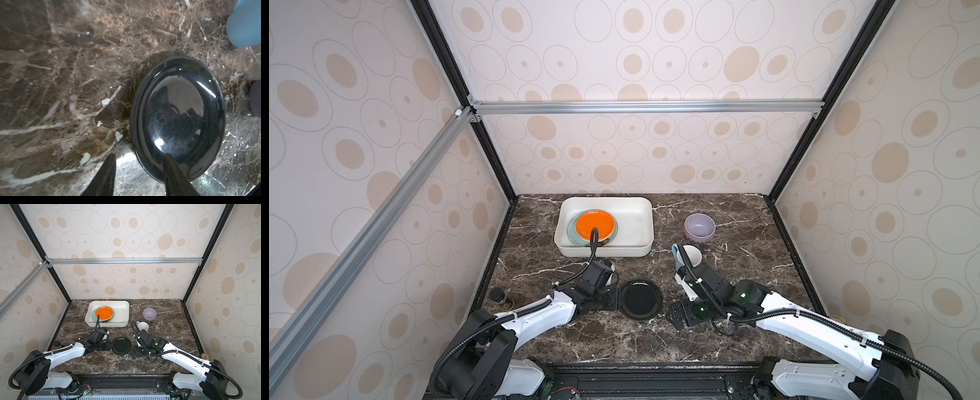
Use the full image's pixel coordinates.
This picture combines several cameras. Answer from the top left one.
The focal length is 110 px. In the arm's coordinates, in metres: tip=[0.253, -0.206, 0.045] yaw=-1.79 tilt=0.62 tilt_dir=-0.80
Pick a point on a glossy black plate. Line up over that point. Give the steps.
Glossy black plate: at (177, 115)
Going straight down, the gripper lands at: (126, 145)
Offset right in the picture: about 0.068 m
Offset up in the picture: about 0.031 m
Picture right, in the arm's axes = (cos(yaw), sin(yaw)) = (cos(-1.79), sin(-1.79)) = (-0.217, -0.976)
Picture up, in the arm's axes = (-sin(yaw), cos(yaw)) = (0.976, -0.217)
Move = offset right * picture right + offset up * picture up = 0.068 * (-0.217, -0.976) + 0.031 * (0.976, -0.217) = (0.015, -0.073) m
Target = tip + move = (0.253, -0.206) + (0.015, -0.073) = (0.268, -0.279) m
Distance to move = sqrt(0.015^2 + (-0.073)^2) = 0.075 m
Lined up before moving (within 0.02 m)? 0.075 >= 0.02, so no
